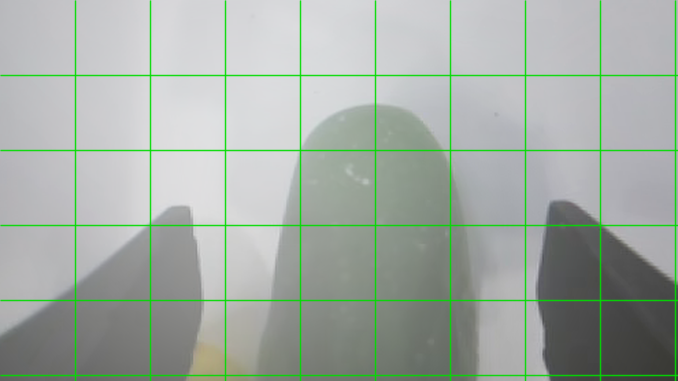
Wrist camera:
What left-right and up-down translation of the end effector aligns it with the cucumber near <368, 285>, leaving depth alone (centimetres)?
0.1 centimeters to the right, then 0.3 centimeters down
